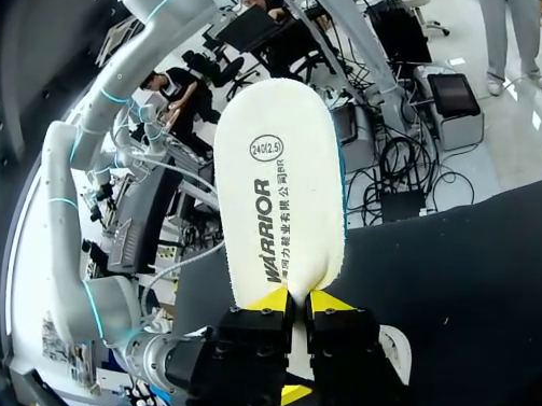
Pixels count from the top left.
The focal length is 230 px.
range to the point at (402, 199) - 88.2 cm.
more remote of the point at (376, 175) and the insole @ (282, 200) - The point at (376, 175).
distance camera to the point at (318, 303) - 9.3 cm.
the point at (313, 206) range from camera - 9.9 cm.
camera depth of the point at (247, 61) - 360.6 cm.
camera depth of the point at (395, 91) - 80.9 cm.
